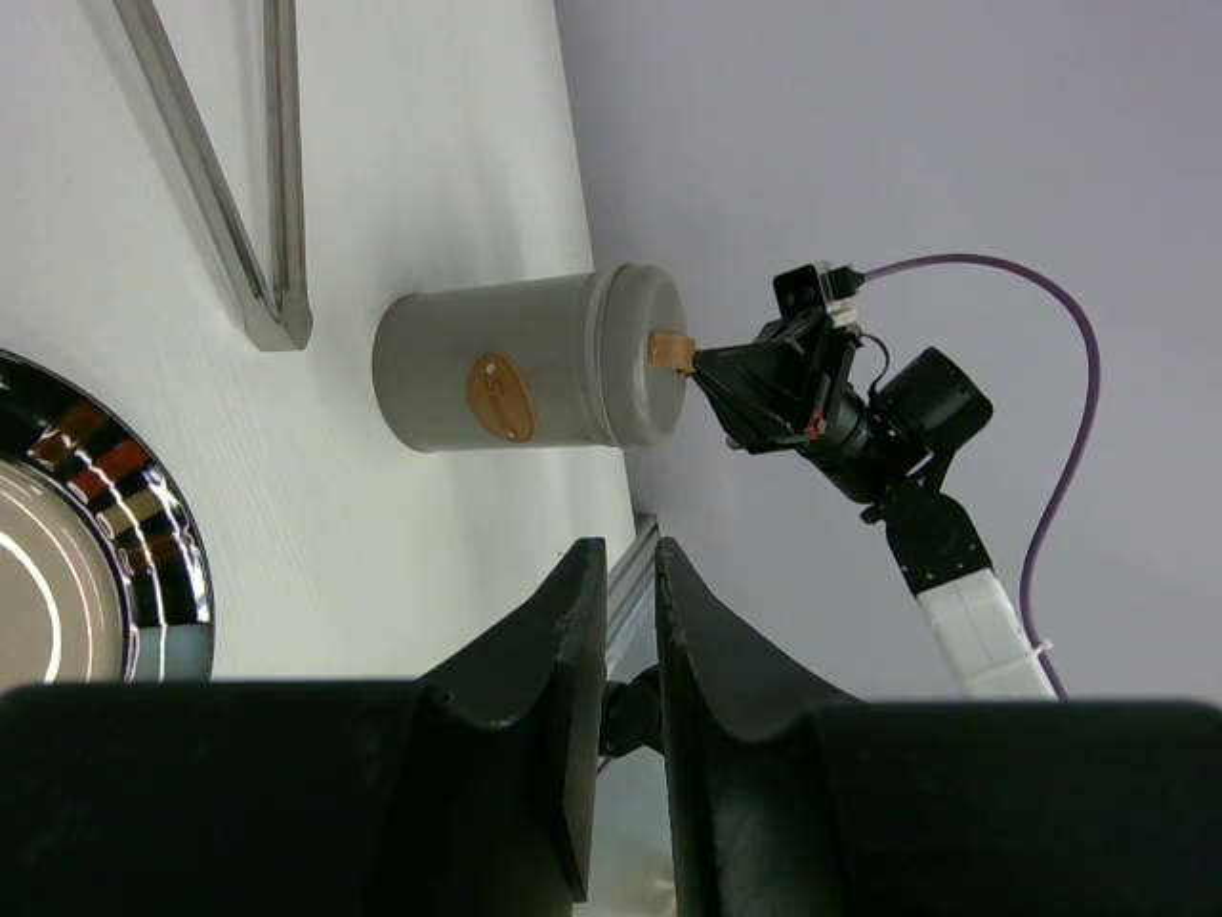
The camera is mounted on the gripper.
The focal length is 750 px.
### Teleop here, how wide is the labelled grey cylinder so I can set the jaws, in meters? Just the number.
0.094

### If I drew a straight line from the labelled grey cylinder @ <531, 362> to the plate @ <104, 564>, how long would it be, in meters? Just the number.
0.218

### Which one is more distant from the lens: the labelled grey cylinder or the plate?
labelled grey cylinder

